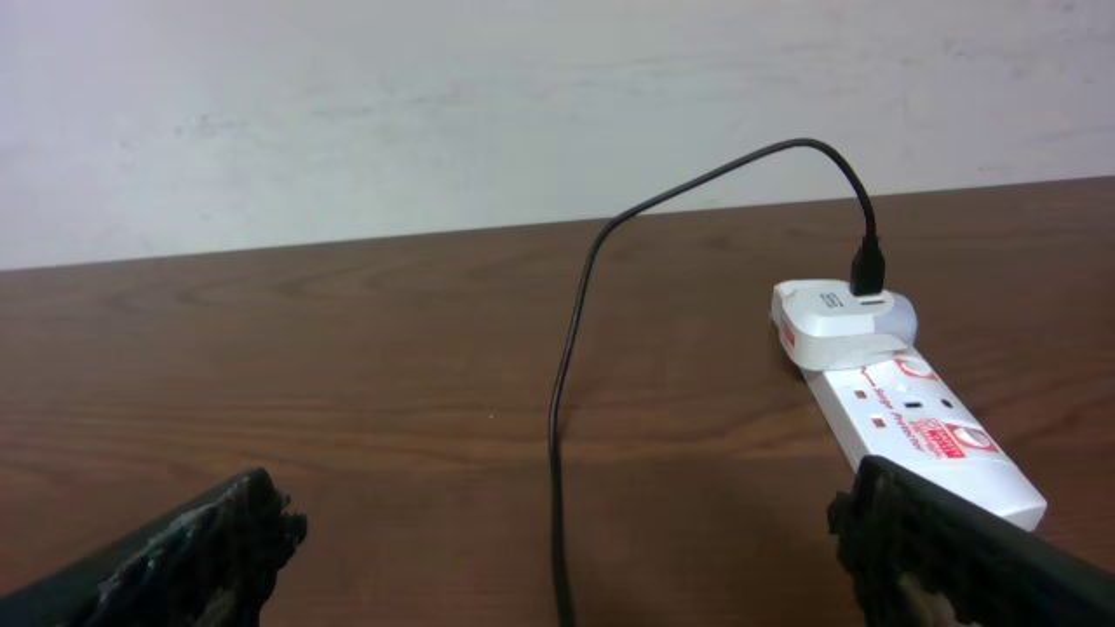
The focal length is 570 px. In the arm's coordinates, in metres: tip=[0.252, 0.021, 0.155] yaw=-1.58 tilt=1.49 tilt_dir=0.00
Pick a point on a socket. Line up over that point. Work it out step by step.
Socket: pixel (915, 424)
Where the gripper would land: below the picture
Error right in the picture ≈ 0.166 m
Error up in the picture ≈ 0.155 m
Picture right, in the arm's axes = (cos(yaw), sin(yaw)) = (cos(-1.58), sin(-1.58)) = (-0.009, -1.000)
Picture up, in the arm's axes = (-sin(yaw), cos(yaw)) = (1.000, -0.009)
Move = error right · picture right + error up · picture up = 0.166 · (-0.009, -1.000) + 0.155 · (1.000, -0.009) = (0.154, -0.167) m
New position = tip + move = (0.252, 0.021) + (0.154, -0.167) = (0.406, -0.146) m
Distance to move = √(0.154² + (-0.167)²) = 0.227 m
Lined up already (within 0.02 m)? 0.227 ≥ 0.02, so no
